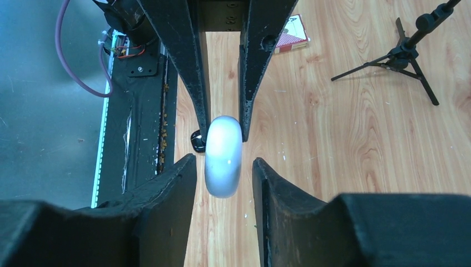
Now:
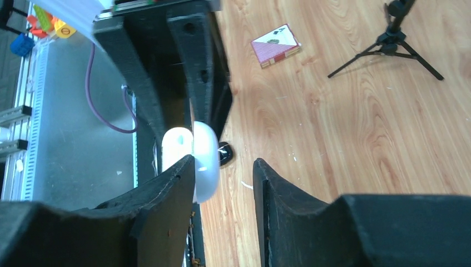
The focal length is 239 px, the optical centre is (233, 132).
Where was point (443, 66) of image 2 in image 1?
[439, 92]
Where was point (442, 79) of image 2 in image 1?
[437, 104]
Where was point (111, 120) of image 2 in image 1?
[81, 78]
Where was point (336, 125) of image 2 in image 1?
[331, 130]
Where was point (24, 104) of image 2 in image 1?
out of view
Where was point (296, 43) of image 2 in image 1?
[305, 37]
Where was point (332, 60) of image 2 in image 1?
[338, 64]
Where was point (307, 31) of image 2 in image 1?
[317, 28]
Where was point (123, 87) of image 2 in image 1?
[99, 43]
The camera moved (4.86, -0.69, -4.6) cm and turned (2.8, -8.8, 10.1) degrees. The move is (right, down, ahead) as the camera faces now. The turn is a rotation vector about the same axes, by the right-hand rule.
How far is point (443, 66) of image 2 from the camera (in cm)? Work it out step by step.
Same point in image 1: (439, 92)
Lens distortion: small
With the camera's turn undone = (439, 92) rotated by (-2.8, 8.8, -10.1) degrees = (498, 54)
Parallax in x = 498 − 443 = 55 px
Pixels from centre = 498 − 233 = 265 px
Depth = (focal length × move right − pixels from centre × move ahead) / parallax = (239 × 4.86 − 265 × (-4.6)) / 55 = (1161.54 − (-1219)) / 55 = 2380.54 / 55 = 43.3 cm
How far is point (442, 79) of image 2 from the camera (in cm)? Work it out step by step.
Same point in image 1: (437, 104)
Lens distortion: small
With the camera's turn undone = (437, 104) rotated by (-2.8, 8.8, -10.1) degrees = (499, 68)
Parallax in x = 499 − 442 = 57 px
Pixels from centre = 499 − 233 = 266 px
Depth = (focal length × move right − pixels from centre × move ahead) / parallax = (239 × 4.86 − 266 × (-4.6)) / 57 = (1161.54 − (-1223.6)) / 57 = 2385.14 / 57 = 41.8 cm
